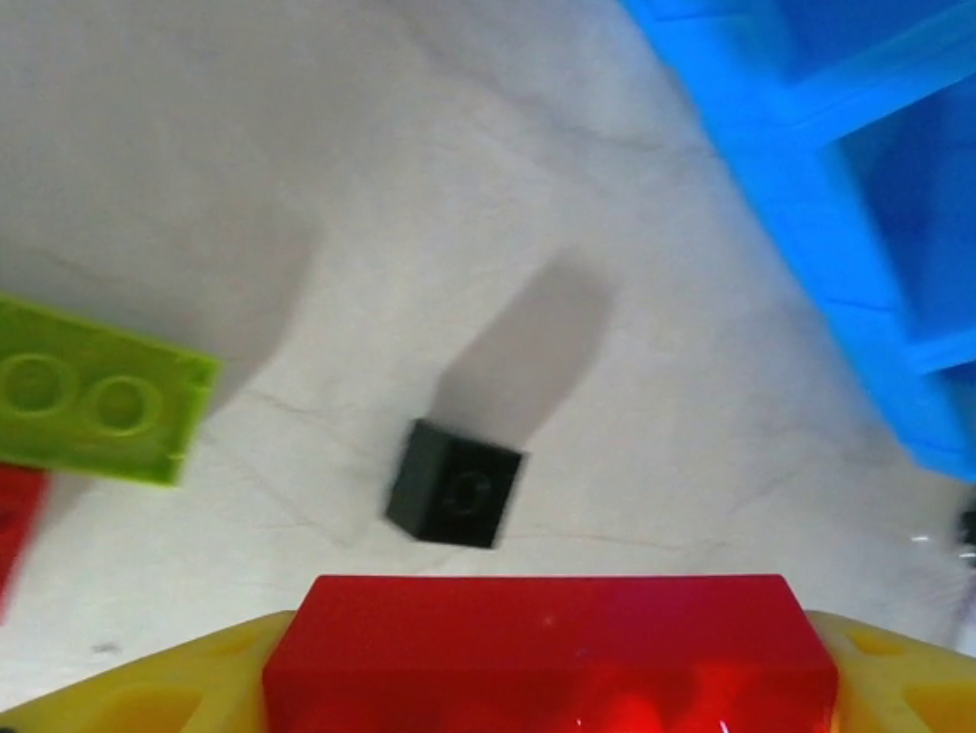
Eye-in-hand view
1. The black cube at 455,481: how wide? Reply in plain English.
The black cube at 455,481 is roughly 3.4 centimetres across.
